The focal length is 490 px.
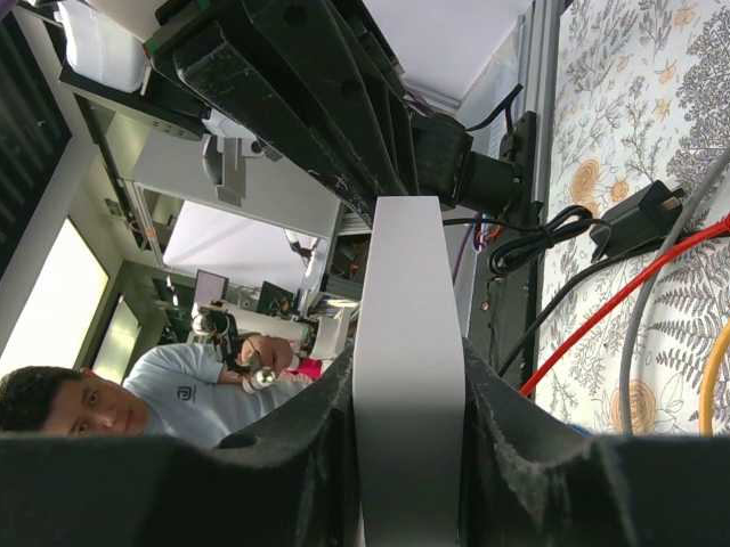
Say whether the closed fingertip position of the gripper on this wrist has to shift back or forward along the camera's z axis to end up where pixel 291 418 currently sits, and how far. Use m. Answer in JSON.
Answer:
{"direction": "back", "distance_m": 0.061}

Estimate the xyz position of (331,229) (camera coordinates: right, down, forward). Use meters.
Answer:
(-0.164, -0.223, 2.545)

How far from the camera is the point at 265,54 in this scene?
0.584 ft

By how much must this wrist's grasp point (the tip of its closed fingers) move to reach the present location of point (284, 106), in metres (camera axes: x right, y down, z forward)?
(-0.043, -0.081, 0.036)

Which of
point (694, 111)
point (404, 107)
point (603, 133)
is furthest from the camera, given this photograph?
point (603, 133)

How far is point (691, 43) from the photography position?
340 millimetres

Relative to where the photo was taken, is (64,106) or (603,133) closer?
(603,133)

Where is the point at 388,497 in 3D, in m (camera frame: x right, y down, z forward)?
(0.005, 0.047, 0.102)

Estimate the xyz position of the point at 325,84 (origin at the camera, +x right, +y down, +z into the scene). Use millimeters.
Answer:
(-14, -68, 182)

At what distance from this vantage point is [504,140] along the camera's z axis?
0.595m

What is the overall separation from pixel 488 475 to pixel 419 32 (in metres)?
0.804

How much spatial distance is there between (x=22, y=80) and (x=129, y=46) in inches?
162.88

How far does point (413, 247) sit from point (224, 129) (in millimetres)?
422

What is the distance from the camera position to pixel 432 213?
0.165m

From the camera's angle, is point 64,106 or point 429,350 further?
point 64,106

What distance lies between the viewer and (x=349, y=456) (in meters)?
0.094

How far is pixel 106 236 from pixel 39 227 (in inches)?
29.44

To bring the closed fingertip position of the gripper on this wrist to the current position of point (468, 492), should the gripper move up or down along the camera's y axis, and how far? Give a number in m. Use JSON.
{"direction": "down", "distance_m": 0.024}

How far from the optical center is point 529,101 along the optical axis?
1.923ft

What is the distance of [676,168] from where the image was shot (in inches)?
12.75

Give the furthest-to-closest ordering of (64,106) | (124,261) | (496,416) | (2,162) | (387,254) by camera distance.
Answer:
(124,261) > (64,106) > (2,162) > (387,254) > (496,416)

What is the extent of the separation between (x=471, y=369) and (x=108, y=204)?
516.5cm

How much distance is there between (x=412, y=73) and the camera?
0.846 metres

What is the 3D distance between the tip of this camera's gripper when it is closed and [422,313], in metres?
0.039

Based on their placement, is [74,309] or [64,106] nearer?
[64,106]

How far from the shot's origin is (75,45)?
0.391 m

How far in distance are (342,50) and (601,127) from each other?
13.34 inches
